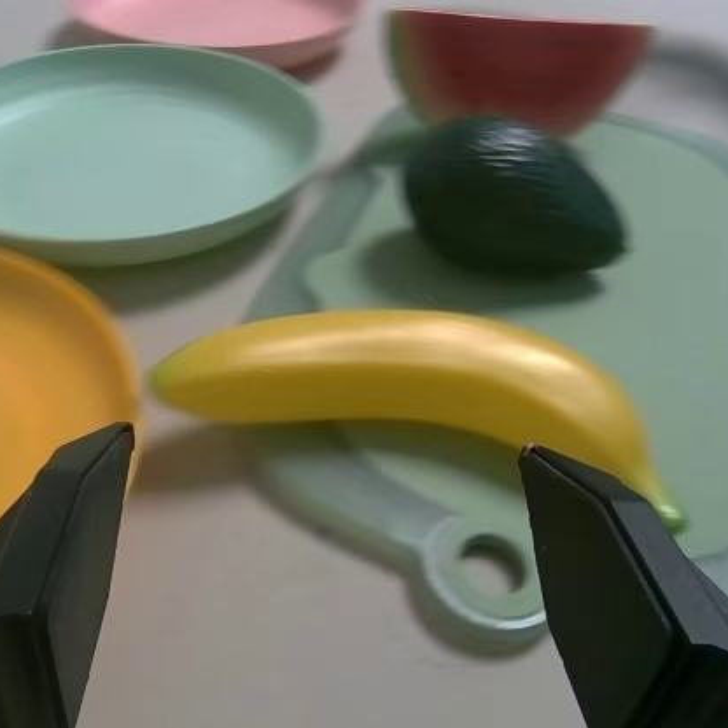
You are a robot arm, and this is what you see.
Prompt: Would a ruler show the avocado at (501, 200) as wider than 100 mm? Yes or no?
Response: no

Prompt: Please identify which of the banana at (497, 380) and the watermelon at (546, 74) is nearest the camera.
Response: the banana

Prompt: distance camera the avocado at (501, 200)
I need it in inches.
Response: 10 in

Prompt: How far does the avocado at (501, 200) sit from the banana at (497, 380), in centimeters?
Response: 9 cm

